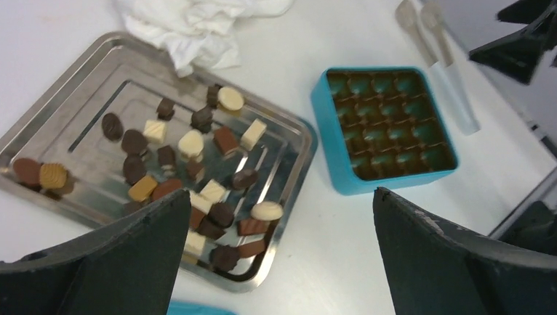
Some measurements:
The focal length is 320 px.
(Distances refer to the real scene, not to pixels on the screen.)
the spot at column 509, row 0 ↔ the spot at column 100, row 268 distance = 80.6 cm
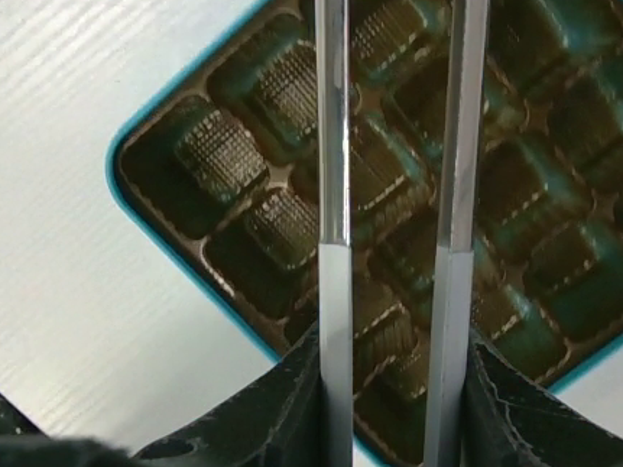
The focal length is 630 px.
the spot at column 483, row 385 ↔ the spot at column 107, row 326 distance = 24.8 cm
